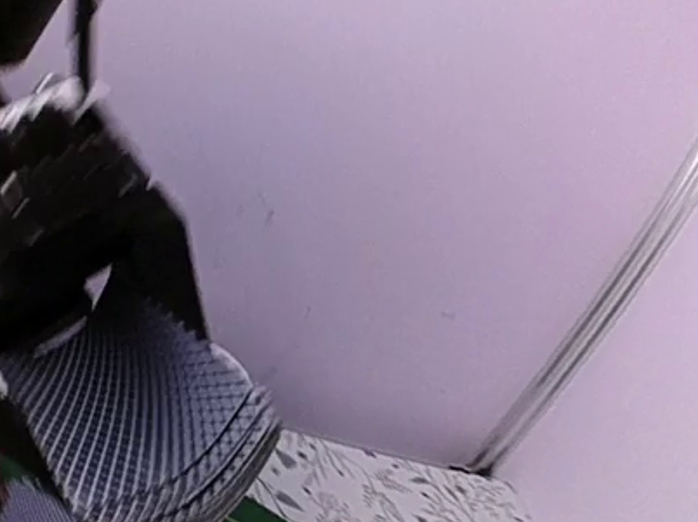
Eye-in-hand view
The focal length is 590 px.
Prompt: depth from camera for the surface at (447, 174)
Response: 60.9 centimeters.

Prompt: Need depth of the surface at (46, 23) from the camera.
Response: 17.7 centimeters.

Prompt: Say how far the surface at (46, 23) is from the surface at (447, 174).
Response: 48.0 centimeters.

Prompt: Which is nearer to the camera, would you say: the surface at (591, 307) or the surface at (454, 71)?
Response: The surface at (454, 71).

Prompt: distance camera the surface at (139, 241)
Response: 17.7 centimeters.

